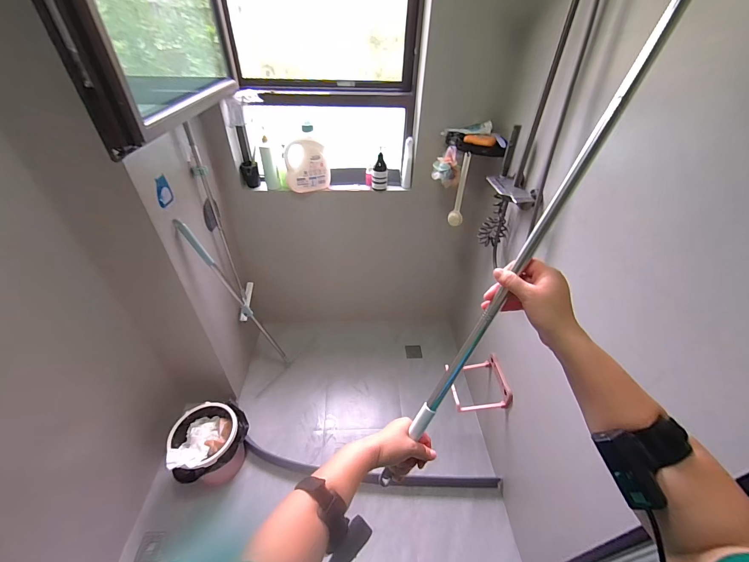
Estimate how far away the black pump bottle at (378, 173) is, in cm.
151.4
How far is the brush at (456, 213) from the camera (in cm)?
141.8
